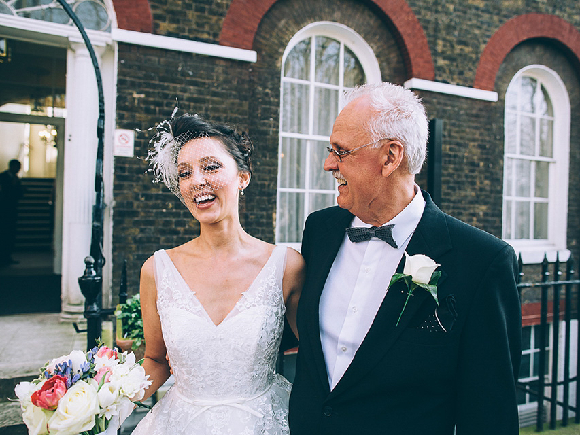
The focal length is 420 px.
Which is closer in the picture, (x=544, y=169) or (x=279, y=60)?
(x=279, y=60)

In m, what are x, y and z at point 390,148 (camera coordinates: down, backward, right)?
(-0.29, -1.77, 0.42)

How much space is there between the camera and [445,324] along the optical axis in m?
1.56

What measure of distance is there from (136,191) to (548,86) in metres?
7.37

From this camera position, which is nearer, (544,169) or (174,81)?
(174,81)

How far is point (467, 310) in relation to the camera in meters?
1.57

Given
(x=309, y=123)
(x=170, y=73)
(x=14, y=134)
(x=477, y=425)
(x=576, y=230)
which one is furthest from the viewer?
(x=14, y=134)

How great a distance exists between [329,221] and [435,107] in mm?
4971

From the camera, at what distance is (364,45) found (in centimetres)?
623

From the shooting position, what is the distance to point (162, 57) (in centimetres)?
501

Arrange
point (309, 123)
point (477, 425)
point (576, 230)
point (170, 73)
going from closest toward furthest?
point (477, 425) → point (170, 73) → point (309, 123) → point (576, 230)

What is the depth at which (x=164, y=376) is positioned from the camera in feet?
7.33

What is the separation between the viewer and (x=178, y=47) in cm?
502

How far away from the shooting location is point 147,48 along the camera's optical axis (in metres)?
4.96

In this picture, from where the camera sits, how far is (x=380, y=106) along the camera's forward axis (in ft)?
5.75

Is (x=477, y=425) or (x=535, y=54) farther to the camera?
(x=535, y=54)

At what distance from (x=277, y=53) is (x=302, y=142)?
1.26 meters

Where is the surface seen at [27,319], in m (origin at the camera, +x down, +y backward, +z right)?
(1.21, -5.10, -3.12)

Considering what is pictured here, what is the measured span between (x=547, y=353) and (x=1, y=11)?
29.8 feet

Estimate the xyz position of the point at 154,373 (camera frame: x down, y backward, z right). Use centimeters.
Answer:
(79, -217, -69)

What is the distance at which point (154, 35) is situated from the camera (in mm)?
4930

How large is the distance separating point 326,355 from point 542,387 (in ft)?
10.2

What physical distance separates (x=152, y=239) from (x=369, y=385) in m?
3.95
